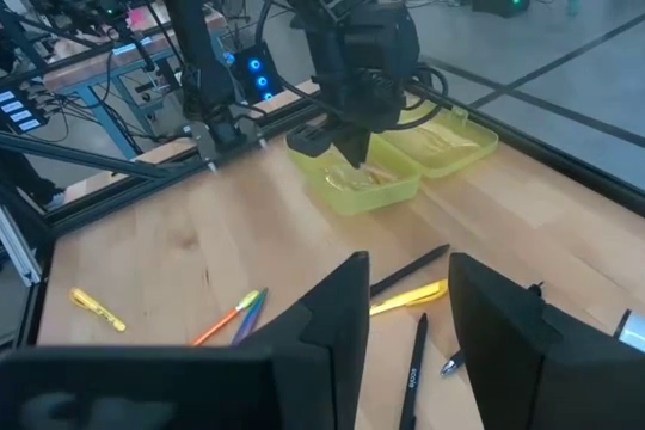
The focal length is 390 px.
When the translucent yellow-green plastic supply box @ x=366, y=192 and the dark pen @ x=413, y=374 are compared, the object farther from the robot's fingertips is the translucent yellow-green plastic supply box.
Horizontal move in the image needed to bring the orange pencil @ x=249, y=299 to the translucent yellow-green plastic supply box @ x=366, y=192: right.
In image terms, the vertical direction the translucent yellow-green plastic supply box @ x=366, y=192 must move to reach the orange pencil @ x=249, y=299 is down.
